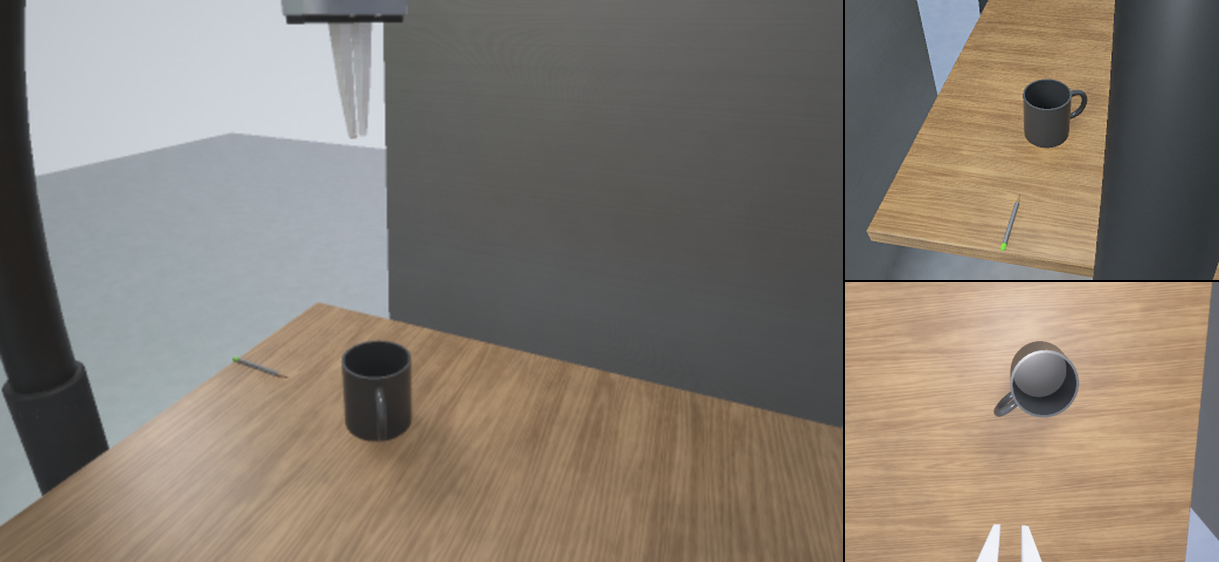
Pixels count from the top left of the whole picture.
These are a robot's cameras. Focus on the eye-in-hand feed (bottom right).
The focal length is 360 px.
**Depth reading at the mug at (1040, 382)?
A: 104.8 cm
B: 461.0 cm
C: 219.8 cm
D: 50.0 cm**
D

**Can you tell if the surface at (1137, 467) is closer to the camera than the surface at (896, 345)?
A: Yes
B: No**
B

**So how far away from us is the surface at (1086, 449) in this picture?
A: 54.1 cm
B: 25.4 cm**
A

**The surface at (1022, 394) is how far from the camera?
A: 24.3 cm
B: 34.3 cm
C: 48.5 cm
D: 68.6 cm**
C

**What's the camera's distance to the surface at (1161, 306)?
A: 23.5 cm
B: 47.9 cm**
B

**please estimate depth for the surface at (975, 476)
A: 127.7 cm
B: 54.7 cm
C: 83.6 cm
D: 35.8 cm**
B

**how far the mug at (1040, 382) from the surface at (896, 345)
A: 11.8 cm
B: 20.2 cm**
B

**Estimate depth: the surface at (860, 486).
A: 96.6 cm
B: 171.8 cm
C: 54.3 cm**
C

